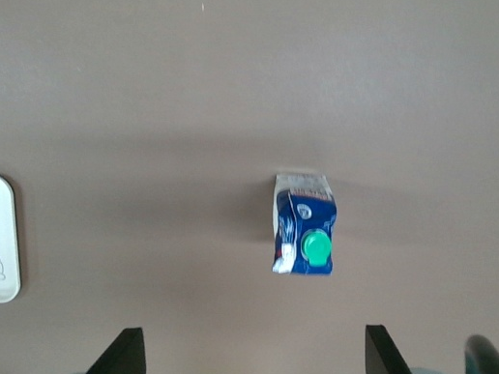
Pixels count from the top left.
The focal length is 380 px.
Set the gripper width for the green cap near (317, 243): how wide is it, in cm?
Looks like 3.2 centimeters.

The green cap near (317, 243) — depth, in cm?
Close to 40.1 centimeters.

